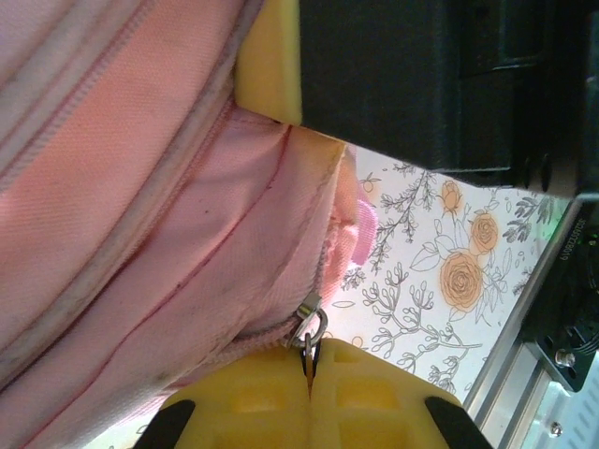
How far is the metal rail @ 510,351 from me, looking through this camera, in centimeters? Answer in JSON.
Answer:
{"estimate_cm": 25.6}
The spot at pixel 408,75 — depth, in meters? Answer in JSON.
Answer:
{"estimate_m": 0.066}
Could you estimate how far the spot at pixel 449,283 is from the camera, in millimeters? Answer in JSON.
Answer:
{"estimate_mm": 236}
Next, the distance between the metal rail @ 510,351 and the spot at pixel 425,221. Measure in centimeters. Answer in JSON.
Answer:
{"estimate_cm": 11.8}
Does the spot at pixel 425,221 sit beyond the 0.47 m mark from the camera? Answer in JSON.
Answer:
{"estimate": false}
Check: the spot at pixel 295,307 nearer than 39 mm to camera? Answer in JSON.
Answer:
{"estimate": false}
